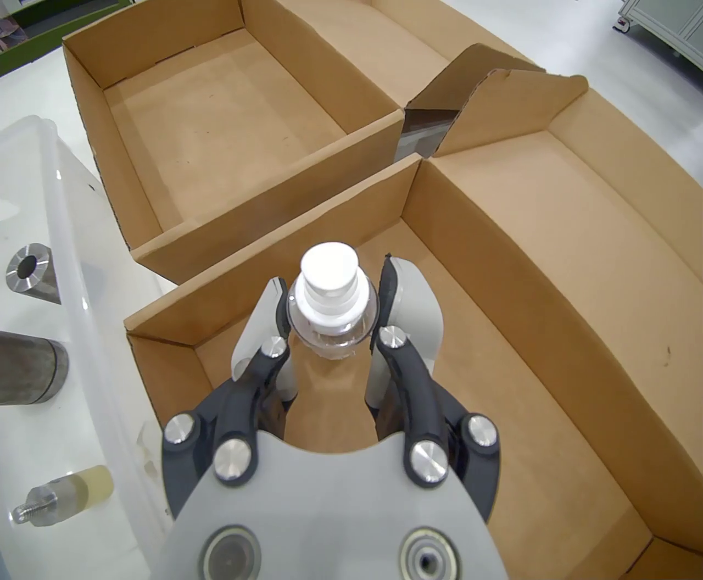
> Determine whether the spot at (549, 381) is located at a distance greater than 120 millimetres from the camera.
yes
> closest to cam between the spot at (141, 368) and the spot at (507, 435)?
the spot at (141, 368)
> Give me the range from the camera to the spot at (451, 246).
196 millimetres
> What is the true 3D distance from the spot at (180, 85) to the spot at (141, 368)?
330 millimetres
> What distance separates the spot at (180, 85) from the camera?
294 millimetres
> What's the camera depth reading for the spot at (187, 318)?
162 millimetres
